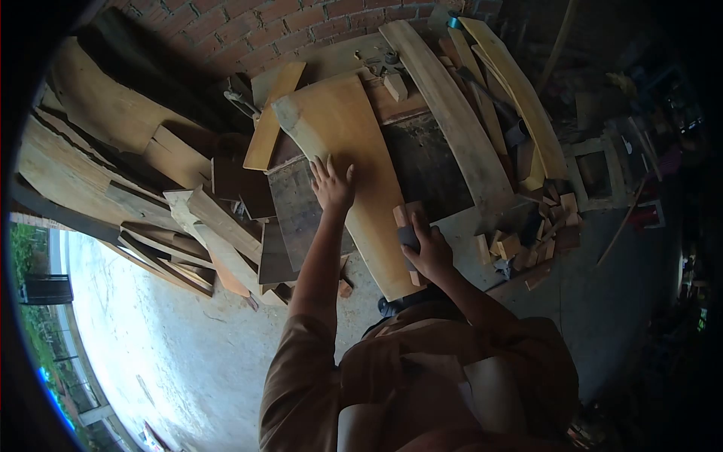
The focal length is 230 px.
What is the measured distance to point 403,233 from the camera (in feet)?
1.63

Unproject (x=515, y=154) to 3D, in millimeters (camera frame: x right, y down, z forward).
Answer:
(436, -209, 541)

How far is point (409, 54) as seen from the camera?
520 mm

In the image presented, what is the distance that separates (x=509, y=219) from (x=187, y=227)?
1781 millimetres

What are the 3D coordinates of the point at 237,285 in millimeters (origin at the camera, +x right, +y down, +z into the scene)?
(-759, 355, 1213)

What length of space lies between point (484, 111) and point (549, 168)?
22.5 centimetres

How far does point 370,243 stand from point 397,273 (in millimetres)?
94

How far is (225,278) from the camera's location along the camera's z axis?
1179mm

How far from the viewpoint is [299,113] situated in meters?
0.55

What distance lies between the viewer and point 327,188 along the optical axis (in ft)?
1.60

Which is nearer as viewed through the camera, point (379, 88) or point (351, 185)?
point (351, 185)

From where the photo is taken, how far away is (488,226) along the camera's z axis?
1.25 meters

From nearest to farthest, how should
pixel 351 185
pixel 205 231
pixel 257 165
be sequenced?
pixel 351 185
pixel 257 165
pixel 205 231

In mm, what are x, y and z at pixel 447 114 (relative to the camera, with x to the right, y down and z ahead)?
(209, -281, 502)

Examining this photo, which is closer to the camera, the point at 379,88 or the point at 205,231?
the point at 379,88

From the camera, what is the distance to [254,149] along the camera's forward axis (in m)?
0.57

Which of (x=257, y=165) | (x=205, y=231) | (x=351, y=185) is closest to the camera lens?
(x=351, y=185)

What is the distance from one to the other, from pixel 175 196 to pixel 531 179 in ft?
4.09

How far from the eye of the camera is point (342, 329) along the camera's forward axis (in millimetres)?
1283

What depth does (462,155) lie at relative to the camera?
19.29 inches

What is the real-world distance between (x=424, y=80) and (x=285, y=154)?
42.5cm

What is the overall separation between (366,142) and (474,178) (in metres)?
0.27

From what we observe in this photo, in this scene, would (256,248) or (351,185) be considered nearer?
(351,185)
